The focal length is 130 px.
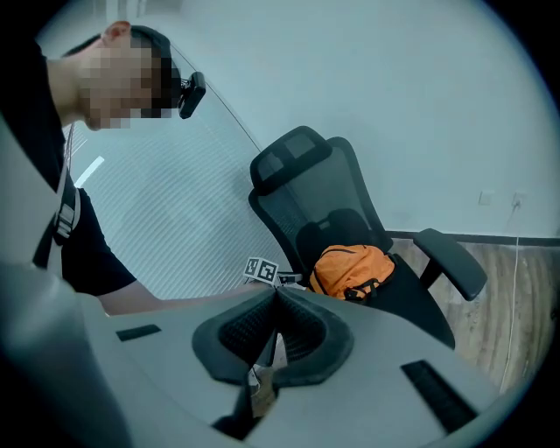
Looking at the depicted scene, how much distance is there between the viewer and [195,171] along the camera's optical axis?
51.7cm

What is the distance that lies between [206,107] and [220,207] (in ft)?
1.81

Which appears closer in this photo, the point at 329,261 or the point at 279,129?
the point at 329,261

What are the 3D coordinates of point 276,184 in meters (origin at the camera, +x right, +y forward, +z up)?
(-0.011, 0.576, 0.166)

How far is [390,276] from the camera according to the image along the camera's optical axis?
38.7cm

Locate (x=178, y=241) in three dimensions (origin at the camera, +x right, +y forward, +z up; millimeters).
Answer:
(-428, 477, -86)

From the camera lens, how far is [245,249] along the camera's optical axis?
66.3cm

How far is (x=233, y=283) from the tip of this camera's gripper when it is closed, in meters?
0.62

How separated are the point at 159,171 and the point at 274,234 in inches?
23.01

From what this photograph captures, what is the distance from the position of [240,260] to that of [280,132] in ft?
2.37

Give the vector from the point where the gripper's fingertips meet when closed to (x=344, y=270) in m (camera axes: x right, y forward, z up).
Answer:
(0.228, 0.305, -0.115)

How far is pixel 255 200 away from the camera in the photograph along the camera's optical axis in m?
0.63

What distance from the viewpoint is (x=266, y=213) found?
2.074 ft

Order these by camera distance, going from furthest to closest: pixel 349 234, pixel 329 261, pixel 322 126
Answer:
pixel 322 126, pixel 349 234, pixel 329 261

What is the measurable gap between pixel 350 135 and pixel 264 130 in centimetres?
46.4

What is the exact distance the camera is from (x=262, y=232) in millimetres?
722

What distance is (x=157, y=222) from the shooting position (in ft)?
1.40

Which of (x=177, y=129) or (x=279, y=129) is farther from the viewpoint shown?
(x=279, y=129)

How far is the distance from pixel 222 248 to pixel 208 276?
0.477 feet

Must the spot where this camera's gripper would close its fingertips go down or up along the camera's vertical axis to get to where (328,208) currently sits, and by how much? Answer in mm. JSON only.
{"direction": "up", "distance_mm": 107}

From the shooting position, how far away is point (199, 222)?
534 mm

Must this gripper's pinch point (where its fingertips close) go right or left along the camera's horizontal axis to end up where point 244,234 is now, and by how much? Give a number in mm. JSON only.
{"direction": "left", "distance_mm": 171}

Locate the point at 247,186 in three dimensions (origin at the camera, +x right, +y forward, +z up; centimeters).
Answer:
(-17.0, 67.3, 18.3)

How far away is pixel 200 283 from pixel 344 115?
1056 mm

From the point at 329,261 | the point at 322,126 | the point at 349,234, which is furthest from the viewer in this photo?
the point at 322,126

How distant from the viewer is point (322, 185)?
1.735 feet

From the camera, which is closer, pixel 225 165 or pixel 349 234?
pixel 349 234
